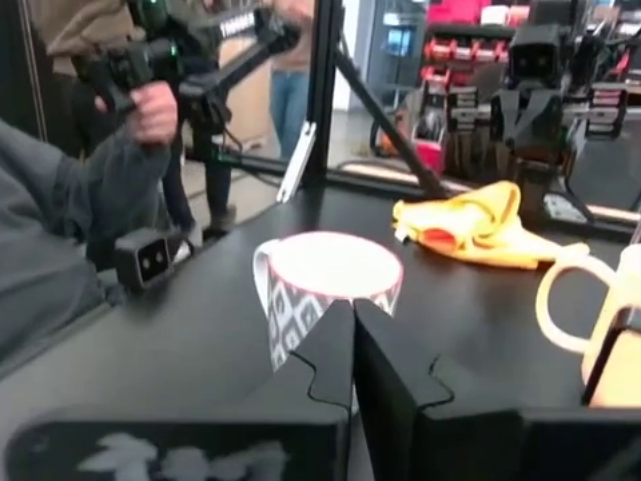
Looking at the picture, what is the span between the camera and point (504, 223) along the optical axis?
0.606m

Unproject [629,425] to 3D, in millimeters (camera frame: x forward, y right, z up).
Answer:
(35, 24, -15)

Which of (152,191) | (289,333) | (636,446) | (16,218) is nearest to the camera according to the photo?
(636,446)

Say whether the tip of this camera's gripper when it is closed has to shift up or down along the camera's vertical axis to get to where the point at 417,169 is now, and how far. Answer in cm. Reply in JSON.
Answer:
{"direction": "up", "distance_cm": 13.7}

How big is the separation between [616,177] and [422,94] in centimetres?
132.9

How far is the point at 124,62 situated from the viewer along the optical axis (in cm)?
63.7

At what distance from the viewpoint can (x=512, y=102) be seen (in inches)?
19.12

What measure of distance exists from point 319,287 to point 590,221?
0.582m

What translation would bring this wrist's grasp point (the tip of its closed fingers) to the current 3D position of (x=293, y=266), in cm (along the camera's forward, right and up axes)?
(15.7, -2.4, 0.3)

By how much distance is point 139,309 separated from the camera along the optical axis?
38.9 cm

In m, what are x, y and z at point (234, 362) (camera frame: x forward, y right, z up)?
(0.336, -0.068, -0.096)

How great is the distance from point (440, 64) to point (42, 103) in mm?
2110

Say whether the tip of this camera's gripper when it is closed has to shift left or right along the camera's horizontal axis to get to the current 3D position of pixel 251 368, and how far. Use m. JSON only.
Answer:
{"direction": "left", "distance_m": 0.060}

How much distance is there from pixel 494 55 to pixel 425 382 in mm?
2477

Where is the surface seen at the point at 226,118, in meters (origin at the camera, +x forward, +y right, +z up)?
(0.844, -0.186, 0.240)

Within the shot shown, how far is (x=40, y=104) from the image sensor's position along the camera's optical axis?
2150 millimetres

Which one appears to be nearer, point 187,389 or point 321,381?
point 321,381

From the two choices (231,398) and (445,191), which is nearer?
(231,398)

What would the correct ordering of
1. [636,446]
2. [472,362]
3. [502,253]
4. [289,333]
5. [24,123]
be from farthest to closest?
[24,123], [502,253], [472,362], [289,333], [636,446]

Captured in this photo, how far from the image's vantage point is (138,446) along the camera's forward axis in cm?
3.3

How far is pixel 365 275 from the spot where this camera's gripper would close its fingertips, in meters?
0.167

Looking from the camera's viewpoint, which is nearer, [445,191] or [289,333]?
[289,333]

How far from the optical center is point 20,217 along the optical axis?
64.4 cm

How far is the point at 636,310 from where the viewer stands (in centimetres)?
9.7

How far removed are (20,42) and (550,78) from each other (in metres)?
2.405

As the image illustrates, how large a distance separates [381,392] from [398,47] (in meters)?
5.186

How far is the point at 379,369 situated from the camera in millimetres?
76
